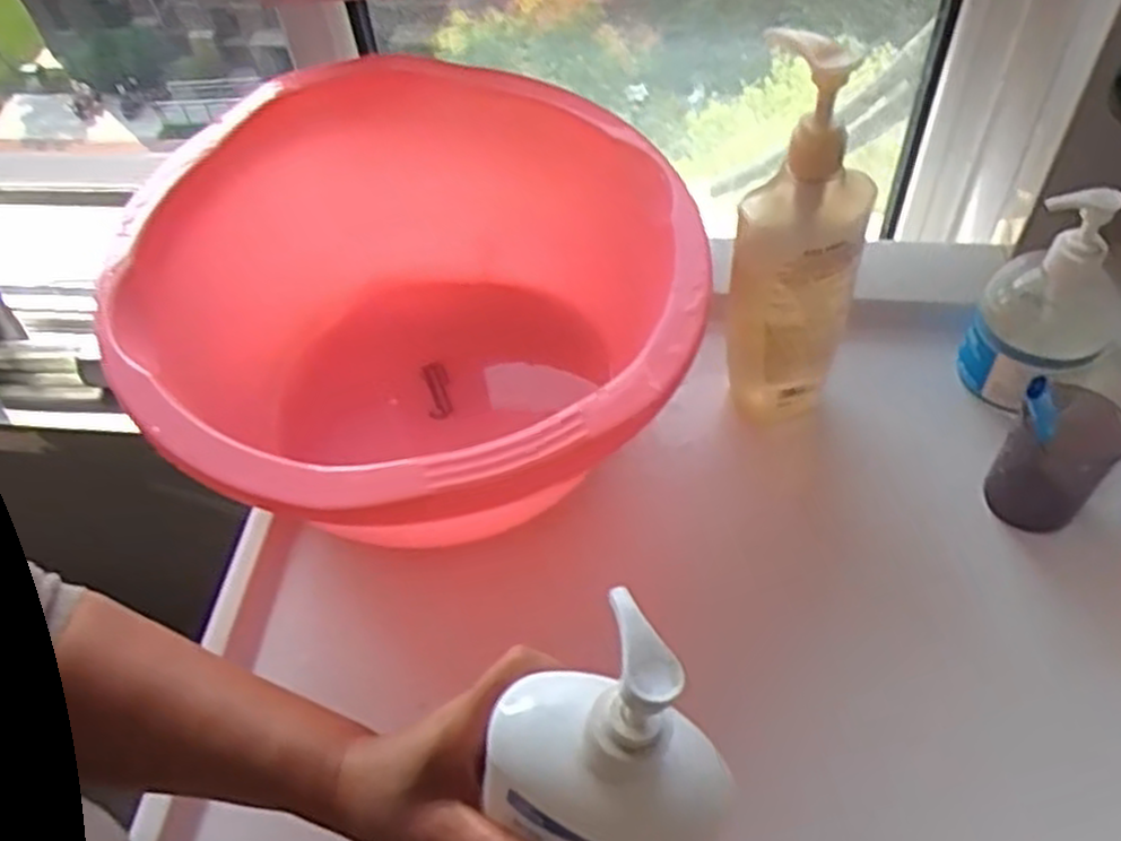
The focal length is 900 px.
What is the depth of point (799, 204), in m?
0.541
